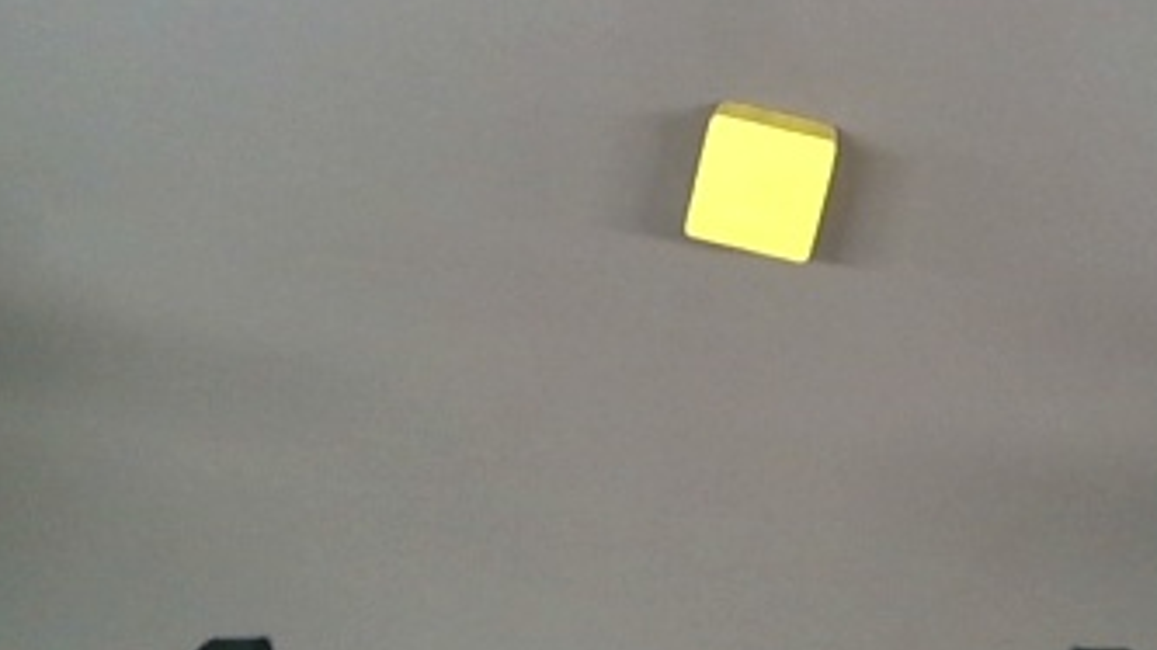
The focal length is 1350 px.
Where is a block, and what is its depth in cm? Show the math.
Pixel: (766, 182)
Edge pixels: (746, 250), (779, 115)
Size in pixels = √((779 - 746)² + (250 - 115)²) = 139 px
Physical size ≈ 5.4 cm
Depth = focal length · physical size / size in pixels = 1350 · 5.4 / 139 = 52.4 cm
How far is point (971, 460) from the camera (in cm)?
58.4
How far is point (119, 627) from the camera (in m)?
0.62
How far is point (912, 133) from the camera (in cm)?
55.9
